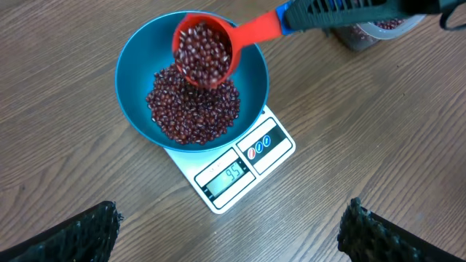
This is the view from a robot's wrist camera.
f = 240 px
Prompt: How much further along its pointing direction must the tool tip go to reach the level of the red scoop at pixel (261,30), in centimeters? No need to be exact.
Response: 13 cm

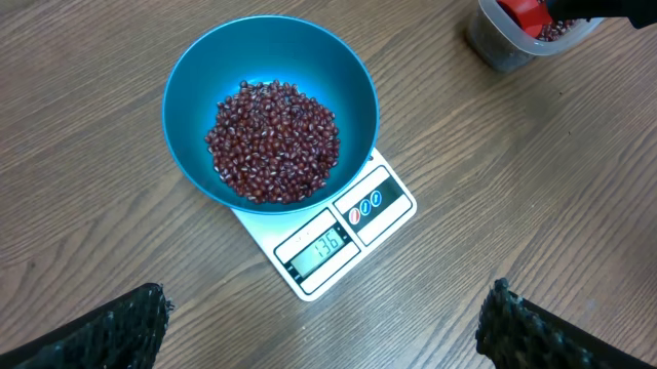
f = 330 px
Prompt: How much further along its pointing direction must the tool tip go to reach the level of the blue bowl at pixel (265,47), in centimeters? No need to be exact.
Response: 26 cm

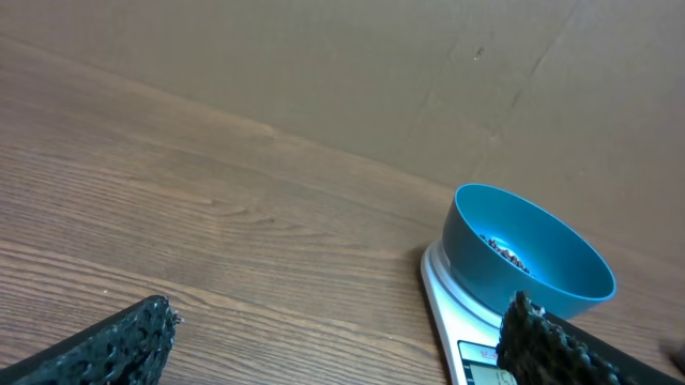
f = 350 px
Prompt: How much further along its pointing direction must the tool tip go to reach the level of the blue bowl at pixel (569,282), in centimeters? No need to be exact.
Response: 22 cm

